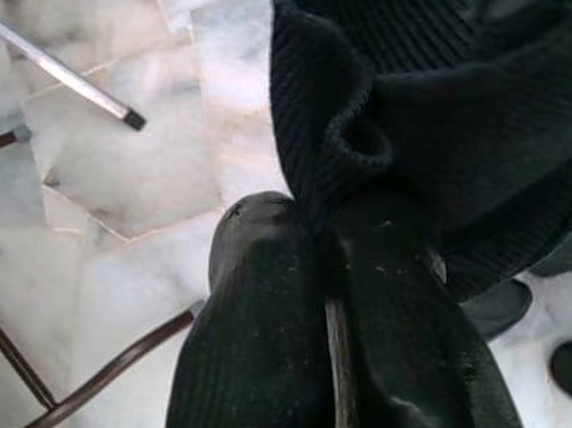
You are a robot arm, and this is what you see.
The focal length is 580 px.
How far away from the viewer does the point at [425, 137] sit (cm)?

8.5 centimeters.

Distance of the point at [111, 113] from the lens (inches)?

35.1 inches.

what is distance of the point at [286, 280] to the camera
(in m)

0.066 meters.

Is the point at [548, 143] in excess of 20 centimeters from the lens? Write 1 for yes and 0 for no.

0

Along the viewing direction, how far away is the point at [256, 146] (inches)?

33.0 inches.

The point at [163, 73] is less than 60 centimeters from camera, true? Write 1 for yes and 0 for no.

0

